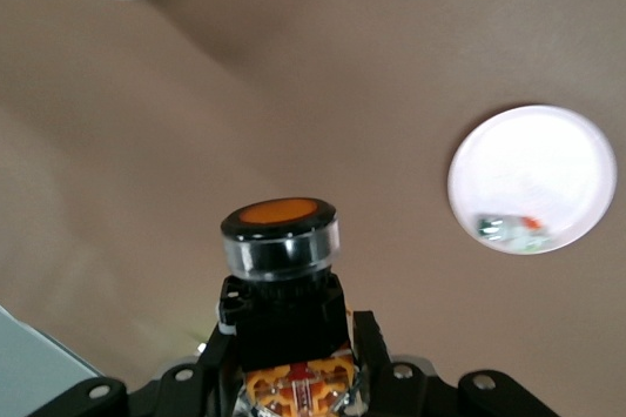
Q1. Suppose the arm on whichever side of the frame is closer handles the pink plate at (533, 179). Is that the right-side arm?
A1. Yes.

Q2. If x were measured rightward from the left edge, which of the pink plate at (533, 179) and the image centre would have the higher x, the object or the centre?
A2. The object.

